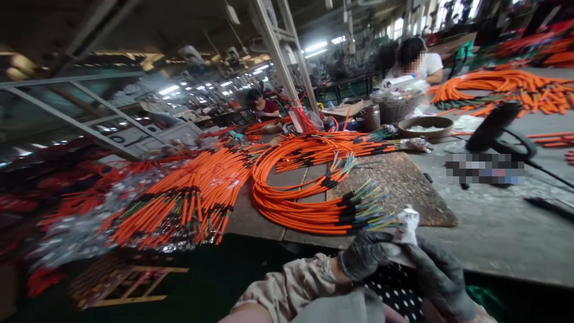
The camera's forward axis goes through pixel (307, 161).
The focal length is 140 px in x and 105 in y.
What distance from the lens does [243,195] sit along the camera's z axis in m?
0.781

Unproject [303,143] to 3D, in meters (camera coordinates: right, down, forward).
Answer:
(-0.023, -0.144, 0.839)

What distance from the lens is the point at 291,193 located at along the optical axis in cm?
63.8

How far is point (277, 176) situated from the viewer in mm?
1153

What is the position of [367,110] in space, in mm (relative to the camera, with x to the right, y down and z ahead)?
(320, -359, 740)

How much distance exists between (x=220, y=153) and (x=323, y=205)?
0.740 metres

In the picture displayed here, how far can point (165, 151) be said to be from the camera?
5.226 ft

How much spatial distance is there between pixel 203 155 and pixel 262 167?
363 millimetres

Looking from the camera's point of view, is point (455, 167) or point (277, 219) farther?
point (455, 167)

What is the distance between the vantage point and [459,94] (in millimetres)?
971

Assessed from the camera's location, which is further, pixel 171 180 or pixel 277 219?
pixel 171 180

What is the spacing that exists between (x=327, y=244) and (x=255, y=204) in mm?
391

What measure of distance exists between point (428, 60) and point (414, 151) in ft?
4.522

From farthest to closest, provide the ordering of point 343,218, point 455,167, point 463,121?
point 463,121
point 455,167
point 343,218

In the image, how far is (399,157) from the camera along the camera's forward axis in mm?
650

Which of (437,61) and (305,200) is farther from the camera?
(437,61)

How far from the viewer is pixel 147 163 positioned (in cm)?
134.9

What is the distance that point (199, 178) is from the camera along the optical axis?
0.696 metres

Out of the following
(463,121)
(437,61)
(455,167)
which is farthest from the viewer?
(437,61)

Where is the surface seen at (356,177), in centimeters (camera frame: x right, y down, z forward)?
(21.7, 8.8, 62.2)

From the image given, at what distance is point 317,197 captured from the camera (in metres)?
0.597

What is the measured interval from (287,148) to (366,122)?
50.2 cm

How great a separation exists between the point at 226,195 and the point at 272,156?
0.378 meters
